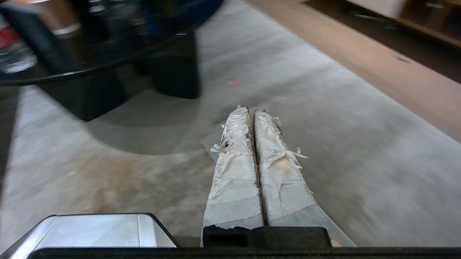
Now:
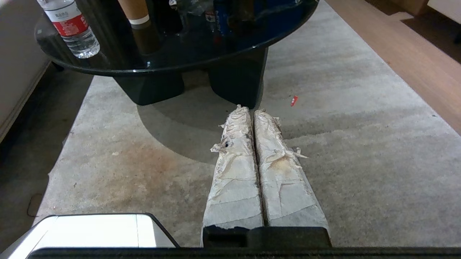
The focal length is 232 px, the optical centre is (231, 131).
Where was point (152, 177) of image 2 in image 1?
[118, 183]
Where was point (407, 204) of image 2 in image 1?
[339, 137]
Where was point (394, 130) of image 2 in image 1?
[317, 86]
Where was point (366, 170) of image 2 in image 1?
[304, 121]
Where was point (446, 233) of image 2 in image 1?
[368, 149]
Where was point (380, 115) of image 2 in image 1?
[304, 78]
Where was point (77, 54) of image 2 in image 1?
[11, 68]
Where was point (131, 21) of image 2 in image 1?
[58, 31]
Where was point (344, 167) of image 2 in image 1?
[287, 124]
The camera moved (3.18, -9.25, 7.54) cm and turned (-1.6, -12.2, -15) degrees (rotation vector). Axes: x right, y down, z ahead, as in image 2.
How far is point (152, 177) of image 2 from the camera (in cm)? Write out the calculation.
In image 1: (118, 183)
Lens distortion: small
With the camera's turn undone = (118, 183) rotated by (1.6, 12.2, 15) degrees = (166, 150)
Parallax in y = 150 - 177 = -27 px
Pixels from centre = 150 - 131 = 19 px
Depth = (focal length * move down - pixels from centre * move ahead) / parallax = (232 * (-9.25) - 19 * 7.54) / (-27) = (-2146 - 143.26) / (-27) = -2289.26 / (-27) = 84.8 cm
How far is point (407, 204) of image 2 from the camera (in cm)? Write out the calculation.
In image 1: (339, 137)
Lens distortion: small
With the camera's turn undone = (339, 137) rotated by (1.6, 12.2, 15) degrees = (401, 169)
Parallax in y = 169 - 204 = -35 px
Pixels from centre = 169 - 131 = 38 px
Depth = (focal length * move down - pixels from centre * move ahead) / parallax = (232 * (-9.25) - 38 * 7.54) / (-35) = (-2146 - 286.52) / (-35) = -2432.52 / (-35) = 69.5 cm
